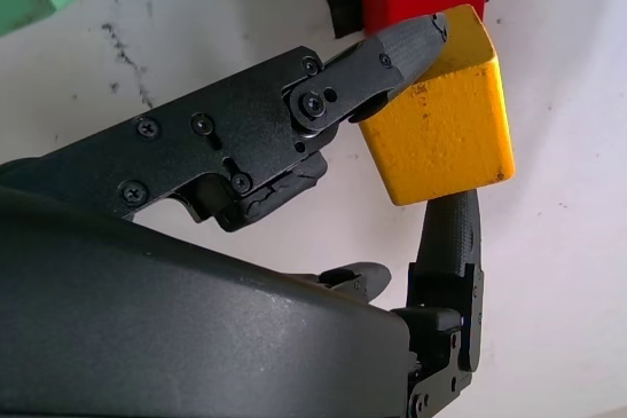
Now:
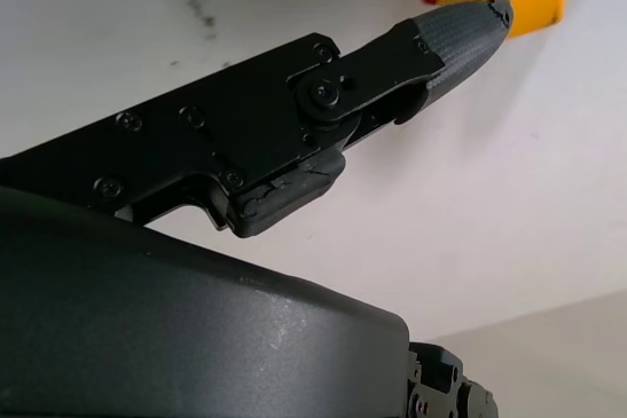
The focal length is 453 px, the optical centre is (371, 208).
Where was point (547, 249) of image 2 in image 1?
[601, 336]
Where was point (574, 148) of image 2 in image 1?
[610, 218]
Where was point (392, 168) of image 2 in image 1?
[396, 257]
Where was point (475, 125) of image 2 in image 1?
[484, 202]
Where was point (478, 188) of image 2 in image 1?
[502, 272]
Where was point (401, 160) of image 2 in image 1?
[405, 248]
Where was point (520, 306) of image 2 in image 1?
[582, 405]
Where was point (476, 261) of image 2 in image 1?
[516, 356]
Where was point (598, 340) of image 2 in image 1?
out of view
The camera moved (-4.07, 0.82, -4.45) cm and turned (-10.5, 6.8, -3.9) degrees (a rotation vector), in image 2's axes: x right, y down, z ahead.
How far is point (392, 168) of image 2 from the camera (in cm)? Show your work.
Same point in image 1: (396, 257)
Lens distortion: small
With the camera's turn undone = (396, 257) rotated by (10.5, -6.8, 3.9) degrees = (342, 173)
Disparity in x = 342 − 392 = -50 px
Pixels from centre = 342 − 371 = -29 px
Depth = (focal length × move right − pixels from centre × move ahead) ÷ disparity = (453 × (-4.07) − (-29) × (-4.45)) ÷ (-50) = (-1843.71 − 129.05) ÷ (-50) = -1972.76 ÷ (-50) = 39.5 cm
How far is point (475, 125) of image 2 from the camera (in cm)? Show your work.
Same point in image 1: (484, 202)
Lens distortion: small
With the camera's turn undone = (484, 202) rotated by (10.5, -6.8, 3.9) degrees = (433, 125)
Disparity in x = 433 − 475 = -42 px
Pixels from centre = 433 − 371 = 62 px
Depth = (focal length × move right − pixels from centre × move ahead) ÷ disparity = (453 × (-4.07) − 62 × (-4.45)) ÷ (-42) = (-1843.71 − (-275.9)) ÷ (-42) = -1567.81 ÷ (-42) = 37.3 cm
